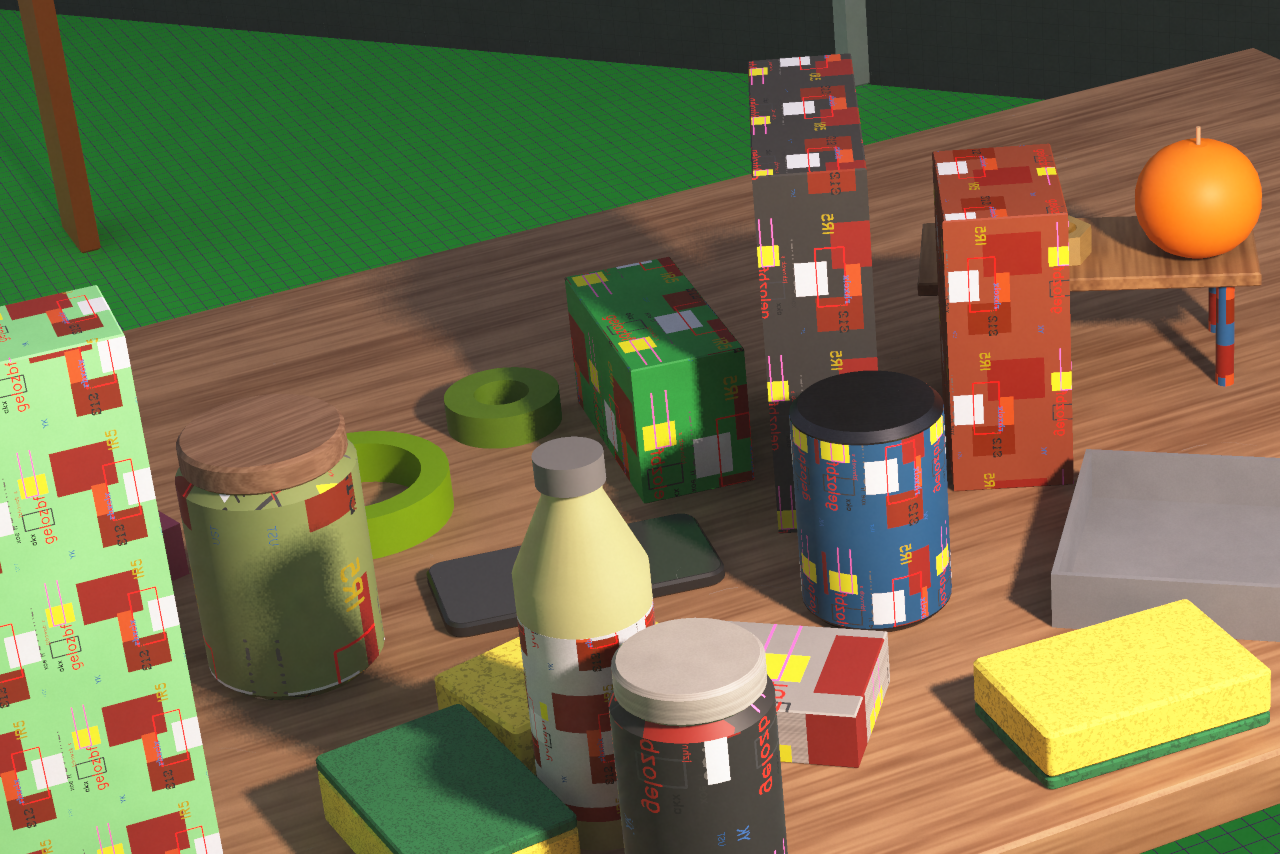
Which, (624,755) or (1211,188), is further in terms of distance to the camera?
(1211,188)

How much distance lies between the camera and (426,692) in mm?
1335

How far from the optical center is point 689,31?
4558 mm

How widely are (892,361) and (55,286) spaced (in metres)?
2.584

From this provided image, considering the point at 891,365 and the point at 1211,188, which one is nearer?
the point at 1211,188

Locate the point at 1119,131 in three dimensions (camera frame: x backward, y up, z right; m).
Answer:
(-1.909, 0.203, 0.330)

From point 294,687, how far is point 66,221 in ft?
9.613

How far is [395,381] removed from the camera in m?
1.652

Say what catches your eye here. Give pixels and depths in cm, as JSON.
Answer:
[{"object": "can", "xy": [871, 500], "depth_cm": 131.0}]

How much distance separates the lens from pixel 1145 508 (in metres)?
1.428

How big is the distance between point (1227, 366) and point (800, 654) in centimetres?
39.0

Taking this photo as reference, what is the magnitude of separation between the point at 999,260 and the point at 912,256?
0.344 metres

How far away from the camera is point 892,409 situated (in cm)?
131.6

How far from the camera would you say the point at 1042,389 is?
4.719 ft

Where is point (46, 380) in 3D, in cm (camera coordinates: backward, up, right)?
(-101.9, 1.7, -21.8)

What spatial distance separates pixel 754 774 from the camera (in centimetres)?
111.6

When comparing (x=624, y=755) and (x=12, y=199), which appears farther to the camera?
(x=12, y=199)

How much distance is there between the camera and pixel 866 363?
1398 mm
